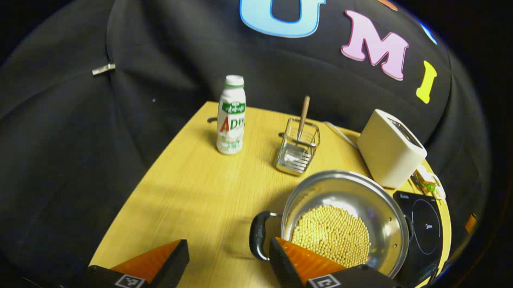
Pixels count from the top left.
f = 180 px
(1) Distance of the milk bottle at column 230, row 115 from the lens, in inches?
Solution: Approximately 13.2 in.
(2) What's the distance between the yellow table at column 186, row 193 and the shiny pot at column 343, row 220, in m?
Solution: Approximately 0.317 m.
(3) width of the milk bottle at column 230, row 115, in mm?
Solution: Approximately 54 mm.
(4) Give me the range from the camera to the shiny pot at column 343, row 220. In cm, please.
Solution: Approximately 28.1 cm.
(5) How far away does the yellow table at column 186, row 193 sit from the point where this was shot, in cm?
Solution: Approximately 32.2 cm.
